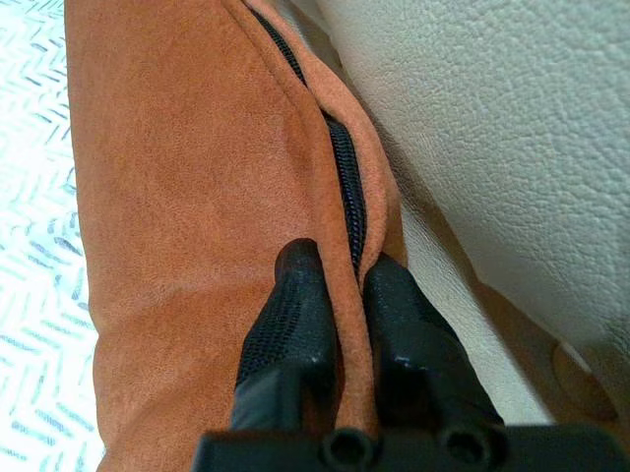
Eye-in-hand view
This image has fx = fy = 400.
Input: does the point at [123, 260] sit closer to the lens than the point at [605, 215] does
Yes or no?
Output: No.
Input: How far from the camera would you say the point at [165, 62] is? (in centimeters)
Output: The camera is 13.7cm from the point at [165, 62].
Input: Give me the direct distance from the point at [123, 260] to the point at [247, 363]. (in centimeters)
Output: The distance is about 10.5cm.
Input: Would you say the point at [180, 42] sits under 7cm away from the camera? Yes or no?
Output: No.
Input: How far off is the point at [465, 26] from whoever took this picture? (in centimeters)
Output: Depth: 8.9cm.
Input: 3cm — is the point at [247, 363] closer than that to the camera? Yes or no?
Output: No.
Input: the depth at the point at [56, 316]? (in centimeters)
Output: Its depth is about 26.6cm.
